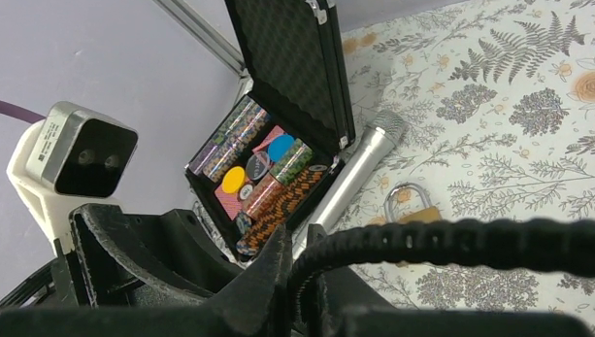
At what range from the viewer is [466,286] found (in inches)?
16.94

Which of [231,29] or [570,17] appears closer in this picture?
[570,17]

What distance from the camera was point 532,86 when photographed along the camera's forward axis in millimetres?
494

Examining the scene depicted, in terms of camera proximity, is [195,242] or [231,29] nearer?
[195,242]

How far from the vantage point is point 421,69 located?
1.998 ft

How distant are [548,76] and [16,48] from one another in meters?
0.736

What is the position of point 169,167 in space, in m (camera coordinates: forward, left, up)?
(0.834, 0.253, 0.002)

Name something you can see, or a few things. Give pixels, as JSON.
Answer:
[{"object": "cable", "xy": [518, 241]}]

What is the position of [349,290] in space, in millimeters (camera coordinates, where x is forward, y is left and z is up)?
(85, -11, -25)

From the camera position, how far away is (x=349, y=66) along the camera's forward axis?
27.85 inches

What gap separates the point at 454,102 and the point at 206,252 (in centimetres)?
43.1

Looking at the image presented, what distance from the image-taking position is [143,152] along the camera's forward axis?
79.2 centimetres

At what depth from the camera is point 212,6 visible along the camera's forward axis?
2.691ft

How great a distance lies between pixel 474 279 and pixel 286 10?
37.8 centimetres

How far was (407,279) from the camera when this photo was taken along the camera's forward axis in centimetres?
47.2

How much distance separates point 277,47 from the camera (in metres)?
0.624

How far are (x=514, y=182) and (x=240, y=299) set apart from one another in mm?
447

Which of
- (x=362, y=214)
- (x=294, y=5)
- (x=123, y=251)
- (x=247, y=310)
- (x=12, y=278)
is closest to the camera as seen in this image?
(x=247, y=310)
